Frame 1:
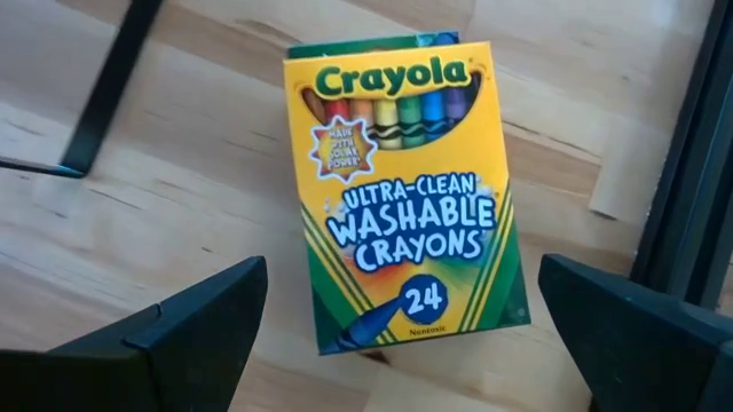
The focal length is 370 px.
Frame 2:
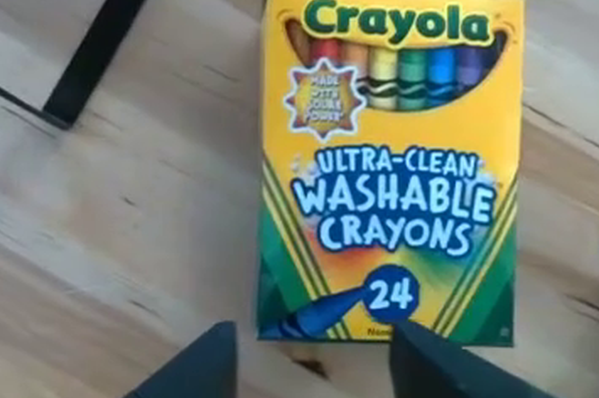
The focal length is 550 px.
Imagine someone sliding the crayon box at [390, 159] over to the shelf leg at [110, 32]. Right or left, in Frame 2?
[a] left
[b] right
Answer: a
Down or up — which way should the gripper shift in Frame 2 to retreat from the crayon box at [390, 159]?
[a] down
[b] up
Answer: a
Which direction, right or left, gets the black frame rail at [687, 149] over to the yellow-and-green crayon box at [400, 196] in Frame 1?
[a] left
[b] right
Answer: a
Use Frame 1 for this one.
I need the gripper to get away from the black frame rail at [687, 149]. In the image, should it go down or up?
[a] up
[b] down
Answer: b
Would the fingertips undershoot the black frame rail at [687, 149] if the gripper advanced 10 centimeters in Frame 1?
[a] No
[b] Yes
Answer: a
